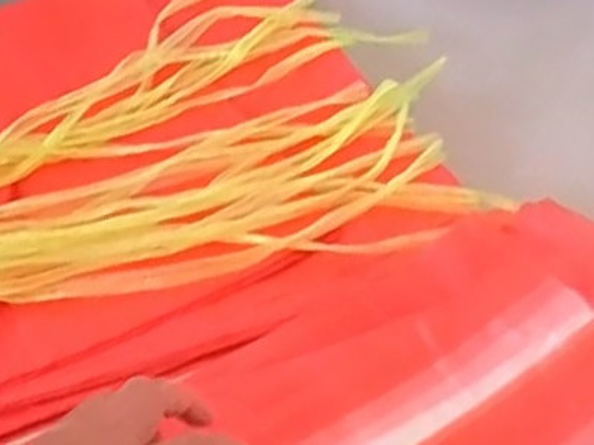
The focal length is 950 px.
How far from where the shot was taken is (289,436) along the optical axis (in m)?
0.503

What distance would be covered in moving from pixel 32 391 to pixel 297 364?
158 mm

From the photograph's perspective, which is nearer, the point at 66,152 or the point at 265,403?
the point at 265,403

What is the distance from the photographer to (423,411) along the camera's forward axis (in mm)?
525

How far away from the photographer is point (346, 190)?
656mm

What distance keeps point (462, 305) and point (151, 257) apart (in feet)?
0.635

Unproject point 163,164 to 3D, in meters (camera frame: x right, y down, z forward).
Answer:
(-0.095, -0.040, 0.662)

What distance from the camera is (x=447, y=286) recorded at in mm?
580

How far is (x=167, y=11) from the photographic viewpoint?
0.777 meters

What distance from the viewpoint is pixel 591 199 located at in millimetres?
772

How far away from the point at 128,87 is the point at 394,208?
8.54 inches

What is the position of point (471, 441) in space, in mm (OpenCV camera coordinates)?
(88, 115, 517)

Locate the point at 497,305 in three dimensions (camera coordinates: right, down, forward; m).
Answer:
(0.107, 0.048, 0.558)

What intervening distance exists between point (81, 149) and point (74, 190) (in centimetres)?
4.8

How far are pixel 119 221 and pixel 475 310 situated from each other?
0.230 meters

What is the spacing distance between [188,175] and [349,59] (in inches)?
7.09

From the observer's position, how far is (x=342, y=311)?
0.594 m

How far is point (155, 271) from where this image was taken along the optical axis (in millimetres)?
608

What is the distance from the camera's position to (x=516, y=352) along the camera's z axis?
543 mm
